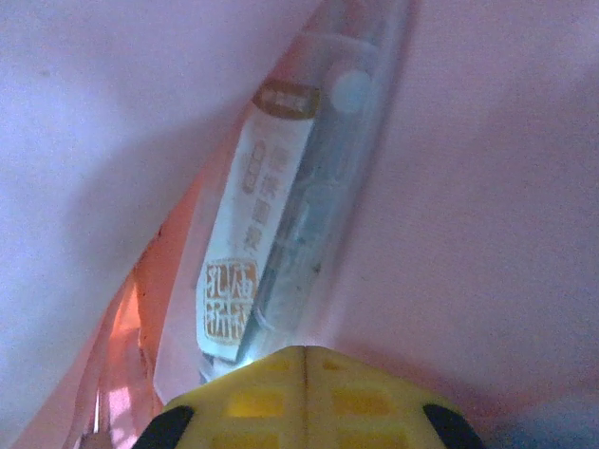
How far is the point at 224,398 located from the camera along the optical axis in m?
0.067

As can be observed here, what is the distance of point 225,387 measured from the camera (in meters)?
0.069

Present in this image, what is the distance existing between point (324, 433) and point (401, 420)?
0.013 meters

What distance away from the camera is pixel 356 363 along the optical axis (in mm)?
78

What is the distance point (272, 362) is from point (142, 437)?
31 mm

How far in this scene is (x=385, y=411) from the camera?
6.5 cm

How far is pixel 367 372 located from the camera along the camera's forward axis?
7.4 centimetres

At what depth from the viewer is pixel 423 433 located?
0.055 meters

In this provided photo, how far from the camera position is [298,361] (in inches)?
3.14

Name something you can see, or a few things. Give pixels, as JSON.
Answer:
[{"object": "student bag", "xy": [489, 205]}, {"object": "clear pen packet", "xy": [280, 215]}]

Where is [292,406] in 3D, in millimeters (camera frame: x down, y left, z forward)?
(31, 1, 63)

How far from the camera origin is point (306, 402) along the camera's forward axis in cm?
6.4

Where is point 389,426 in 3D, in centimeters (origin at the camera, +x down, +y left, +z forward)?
(3.2, -1.4, 5.8)
